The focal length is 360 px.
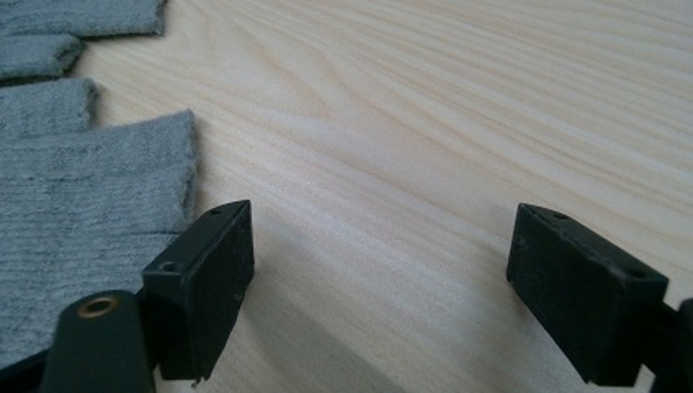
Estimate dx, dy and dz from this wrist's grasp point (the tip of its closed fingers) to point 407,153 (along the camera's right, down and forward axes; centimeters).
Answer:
(1.3, -2.2, 1.3)

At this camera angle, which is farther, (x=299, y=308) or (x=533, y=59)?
(x=533, y=59)

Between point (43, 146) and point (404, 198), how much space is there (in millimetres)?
109

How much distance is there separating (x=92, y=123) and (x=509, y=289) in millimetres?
152

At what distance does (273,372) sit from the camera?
0.297 feet

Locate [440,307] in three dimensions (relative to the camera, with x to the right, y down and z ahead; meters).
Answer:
(0.026, 0.031, 0.099)

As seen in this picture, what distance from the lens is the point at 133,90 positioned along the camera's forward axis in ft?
0.46

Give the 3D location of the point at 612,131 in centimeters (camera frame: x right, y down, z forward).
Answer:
(9.7, -2.4, 12.9)

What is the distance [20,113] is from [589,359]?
7.07 inches

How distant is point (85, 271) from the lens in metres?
0.08

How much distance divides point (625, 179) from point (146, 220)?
0.15 metres

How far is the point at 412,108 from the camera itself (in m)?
0.14

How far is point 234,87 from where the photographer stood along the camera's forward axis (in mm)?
141

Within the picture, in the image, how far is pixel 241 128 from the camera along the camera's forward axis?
0.13 meters

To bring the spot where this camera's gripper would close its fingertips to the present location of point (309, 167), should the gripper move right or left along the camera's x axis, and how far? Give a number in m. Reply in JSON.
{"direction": "left", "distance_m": 0.021}

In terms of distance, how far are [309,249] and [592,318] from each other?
0.233ft

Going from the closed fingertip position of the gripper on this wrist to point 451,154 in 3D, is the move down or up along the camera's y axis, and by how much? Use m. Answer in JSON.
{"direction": "up", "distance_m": 0.021}

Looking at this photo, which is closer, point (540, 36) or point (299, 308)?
point (299, 308)

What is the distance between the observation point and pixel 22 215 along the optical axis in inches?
3.57

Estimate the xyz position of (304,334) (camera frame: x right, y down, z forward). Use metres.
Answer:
(-0.011, 0.037, 0.095)

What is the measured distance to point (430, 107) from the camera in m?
0.14

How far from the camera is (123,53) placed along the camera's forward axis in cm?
15.1

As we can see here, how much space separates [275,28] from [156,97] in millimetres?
60

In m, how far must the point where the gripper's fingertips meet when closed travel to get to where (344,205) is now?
0.01
